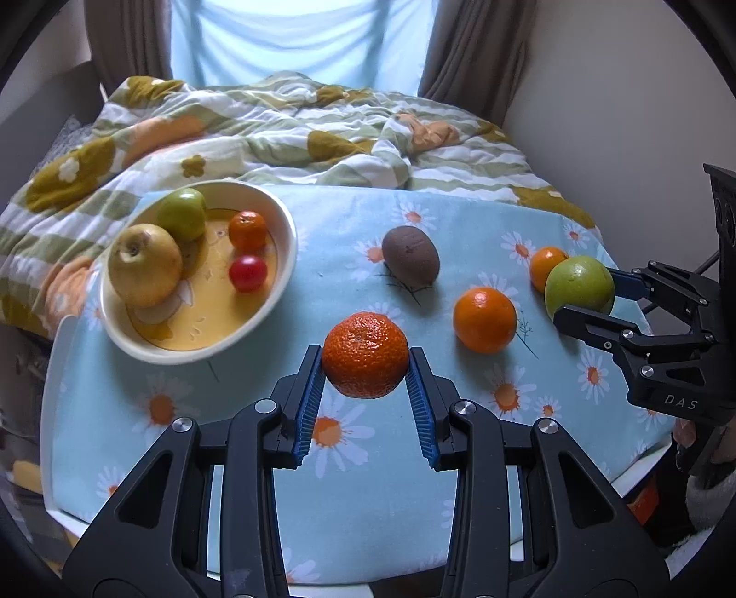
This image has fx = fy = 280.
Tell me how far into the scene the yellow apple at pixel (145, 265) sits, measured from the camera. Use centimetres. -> About 16.9 cm.
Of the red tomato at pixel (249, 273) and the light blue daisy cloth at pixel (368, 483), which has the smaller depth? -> The closer one is the light blue daisy cloth.
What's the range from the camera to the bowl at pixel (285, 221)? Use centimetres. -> The depth is 24.1 cm.
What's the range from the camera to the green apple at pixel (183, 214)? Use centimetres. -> Roughly 21.5 cm.
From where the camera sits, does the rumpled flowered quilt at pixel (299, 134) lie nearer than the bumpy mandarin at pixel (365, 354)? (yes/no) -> No.
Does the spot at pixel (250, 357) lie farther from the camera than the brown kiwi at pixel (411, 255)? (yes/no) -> No.
